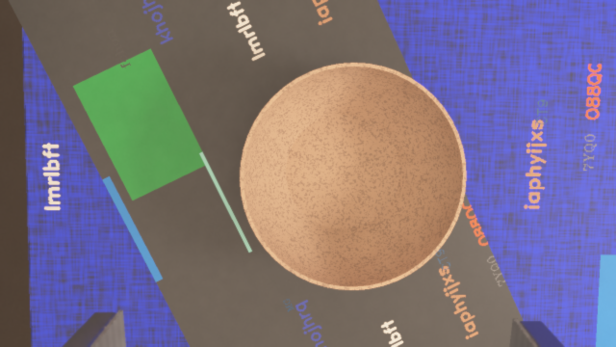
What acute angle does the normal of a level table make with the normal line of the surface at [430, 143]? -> 64°
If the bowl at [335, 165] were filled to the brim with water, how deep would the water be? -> 0.051 metres
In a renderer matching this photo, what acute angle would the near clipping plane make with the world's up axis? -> 85°
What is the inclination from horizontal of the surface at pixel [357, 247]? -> 53°
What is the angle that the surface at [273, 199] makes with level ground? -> 54°
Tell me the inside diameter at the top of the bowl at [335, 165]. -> 0.123 metres
